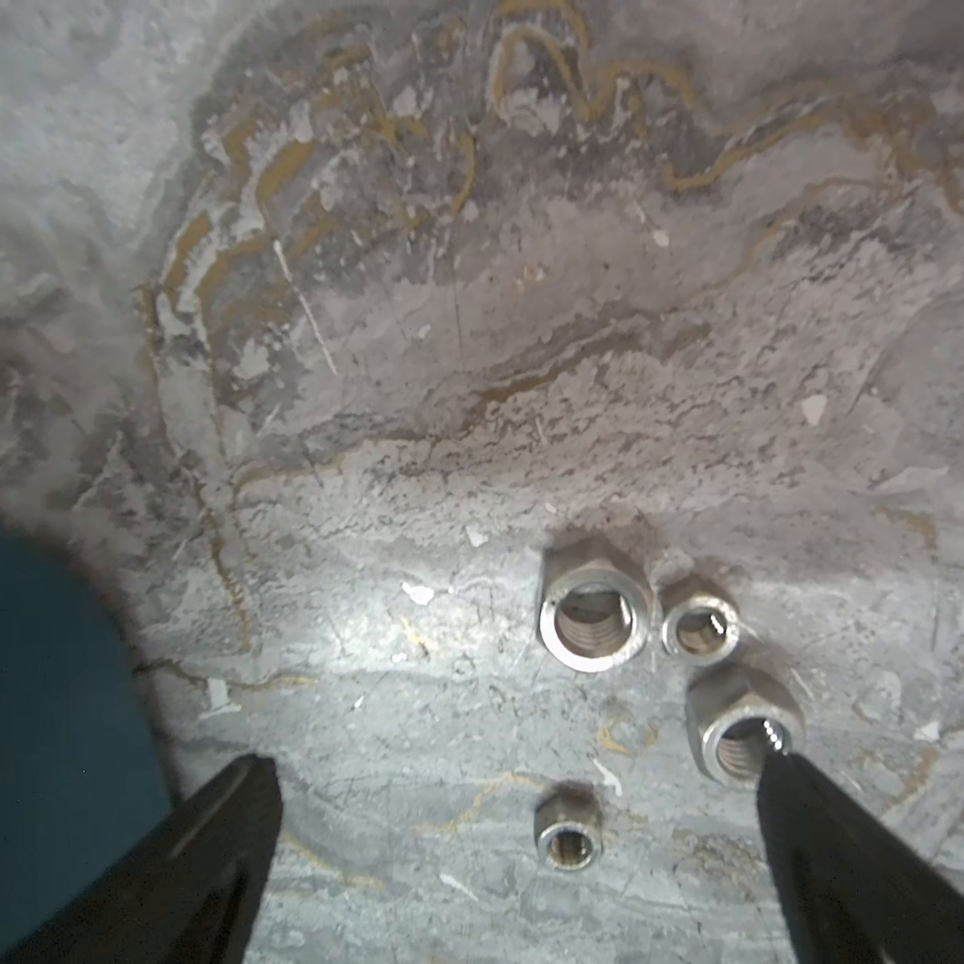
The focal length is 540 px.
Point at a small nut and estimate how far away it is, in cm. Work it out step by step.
Location: (567, 818)
Edge pixels: (535, 830), (601, 827)
Size in the image = √((601 - 535)² + (830 - 827)²) = 66 px
Physical size ≈ 1.7 cm
Depth = focal length · physical size / size in the image = 540 · 1.7 / 66 = 13.9 cm
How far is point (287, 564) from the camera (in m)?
0.124
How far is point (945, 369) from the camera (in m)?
0.109
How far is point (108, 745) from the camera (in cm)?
11.6
